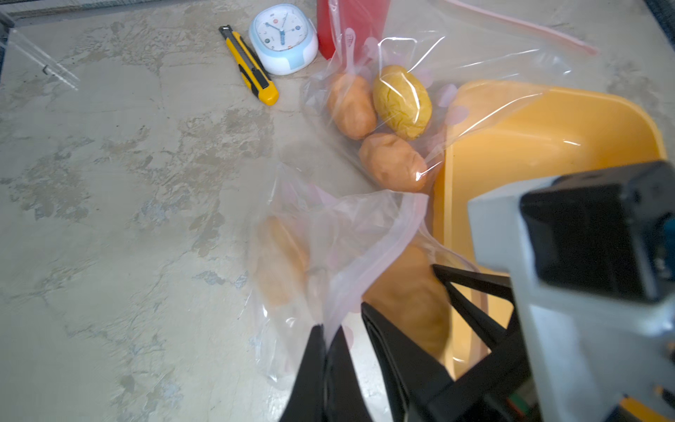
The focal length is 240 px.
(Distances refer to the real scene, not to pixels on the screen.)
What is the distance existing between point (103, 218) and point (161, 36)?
30.0cm

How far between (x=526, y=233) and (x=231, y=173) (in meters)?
0.34

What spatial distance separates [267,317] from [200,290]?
9.3 cm

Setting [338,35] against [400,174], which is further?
[338,35]

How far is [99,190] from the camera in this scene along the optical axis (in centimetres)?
33.3

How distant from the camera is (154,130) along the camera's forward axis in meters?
0.36

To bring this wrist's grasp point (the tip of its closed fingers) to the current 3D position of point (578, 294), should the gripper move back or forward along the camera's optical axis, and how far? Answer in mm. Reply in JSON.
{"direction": "back", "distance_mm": 30}

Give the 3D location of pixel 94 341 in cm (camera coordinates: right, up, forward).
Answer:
(-28.3, -15.7, 28.7)

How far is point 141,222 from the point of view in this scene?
0.32 metres

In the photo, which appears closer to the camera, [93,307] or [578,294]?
[578,294]

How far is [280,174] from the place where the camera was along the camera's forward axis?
0.34 meters

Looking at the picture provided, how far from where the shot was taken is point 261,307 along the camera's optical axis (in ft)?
0.98

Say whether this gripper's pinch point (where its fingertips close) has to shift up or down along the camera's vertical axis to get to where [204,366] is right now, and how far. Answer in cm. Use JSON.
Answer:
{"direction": "down", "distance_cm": 13.1}

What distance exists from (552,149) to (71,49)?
78.3cm

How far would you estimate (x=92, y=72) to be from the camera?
1.256ft

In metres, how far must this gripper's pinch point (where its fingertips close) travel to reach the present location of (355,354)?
0.23

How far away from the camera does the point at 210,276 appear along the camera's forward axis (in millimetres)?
307

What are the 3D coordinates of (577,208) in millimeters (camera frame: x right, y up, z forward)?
(66, -1, 62)

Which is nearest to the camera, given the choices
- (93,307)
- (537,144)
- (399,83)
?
(399,83)

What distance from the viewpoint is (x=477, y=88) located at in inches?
11.56

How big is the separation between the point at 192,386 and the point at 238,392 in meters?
0.06

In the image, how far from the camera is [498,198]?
0.08 metres

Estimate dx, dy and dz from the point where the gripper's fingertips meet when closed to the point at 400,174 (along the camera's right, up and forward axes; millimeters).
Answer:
(88, 84, 184)

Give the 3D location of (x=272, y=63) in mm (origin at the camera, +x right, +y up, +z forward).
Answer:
(-82, 202, 359)

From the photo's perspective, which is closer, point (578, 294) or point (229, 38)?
point (578, 294)

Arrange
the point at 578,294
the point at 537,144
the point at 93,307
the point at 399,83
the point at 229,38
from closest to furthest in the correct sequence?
the point at 578,294
the point at 399,83
the point at 93,307
the point at 537,144
the point at 229,38

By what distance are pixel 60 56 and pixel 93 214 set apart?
0.28m
